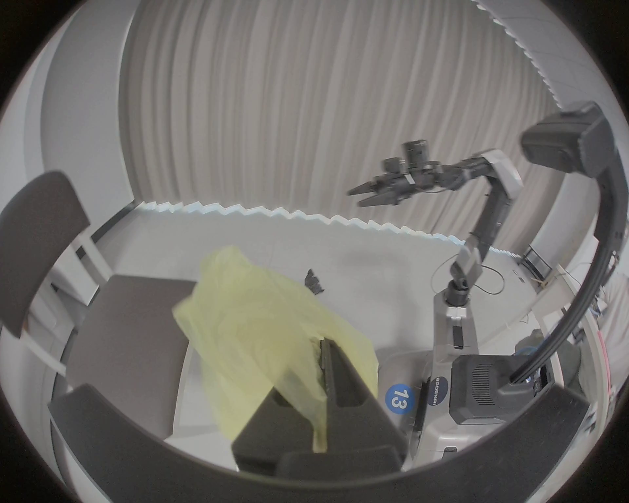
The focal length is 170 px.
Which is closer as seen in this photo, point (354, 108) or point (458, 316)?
point (458, 316)

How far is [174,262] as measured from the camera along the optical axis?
0.940 m

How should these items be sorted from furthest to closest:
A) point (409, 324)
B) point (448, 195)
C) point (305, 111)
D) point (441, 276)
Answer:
1. point (448, 195)
2. point (441, 276)
3. point (305, 111)
4. point (409, 324)

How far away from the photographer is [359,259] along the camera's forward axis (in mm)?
1273

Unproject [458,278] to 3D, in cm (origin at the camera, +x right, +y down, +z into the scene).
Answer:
(45.8, 8.4, 44.2)

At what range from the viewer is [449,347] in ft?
1.283

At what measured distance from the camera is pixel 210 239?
1172mm

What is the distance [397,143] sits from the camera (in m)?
1.152

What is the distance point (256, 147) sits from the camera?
1200 millimetres

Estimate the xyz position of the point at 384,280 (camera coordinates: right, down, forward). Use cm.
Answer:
(48.3, 20.3, 114.2)

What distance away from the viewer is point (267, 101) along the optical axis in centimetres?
98.0

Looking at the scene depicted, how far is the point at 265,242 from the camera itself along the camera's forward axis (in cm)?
124.7

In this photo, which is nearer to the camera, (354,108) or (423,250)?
(354,108)

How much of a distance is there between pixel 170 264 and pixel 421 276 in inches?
73.14

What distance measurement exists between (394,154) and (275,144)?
97.7cm

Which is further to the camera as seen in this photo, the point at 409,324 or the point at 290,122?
the point at 290,122

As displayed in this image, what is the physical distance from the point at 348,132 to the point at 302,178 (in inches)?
20.99

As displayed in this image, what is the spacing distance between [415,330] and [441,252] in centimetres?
112.8

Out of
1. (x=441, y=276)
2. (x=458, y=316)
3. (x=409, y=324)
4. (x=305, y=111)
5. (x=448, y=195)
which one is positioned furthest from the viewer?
(x=448, y=195)

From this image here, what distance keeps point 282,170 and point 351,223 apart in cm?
82.7

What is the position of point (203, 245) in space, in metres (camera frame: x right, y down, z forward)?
(-0.824, -0.049, 1.110)

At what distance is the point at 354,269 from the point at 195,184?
5.288 ft

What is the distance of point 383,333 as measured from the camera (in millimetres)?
831
